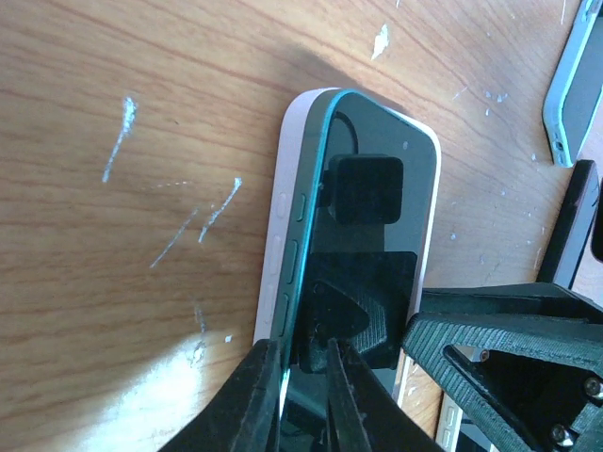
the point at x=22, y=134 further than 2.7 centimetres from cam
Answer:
Yes.
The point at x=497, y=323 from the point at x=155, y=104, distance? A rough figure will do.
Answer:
13 centimetres.
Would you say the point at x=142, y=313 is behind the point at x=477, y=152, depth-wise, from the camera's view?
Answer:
No.
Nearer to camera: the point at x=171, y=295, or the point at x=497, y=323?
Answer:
The point at x=171, y=295.
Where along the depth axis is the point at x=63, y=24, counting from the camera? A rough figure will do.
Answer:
7 centimetres.
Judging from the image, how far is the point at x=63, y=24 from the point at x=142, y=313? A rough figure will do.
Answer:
6 centimetres.
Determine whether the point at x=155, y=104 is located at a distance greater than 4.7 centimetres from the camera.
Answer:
Yes.
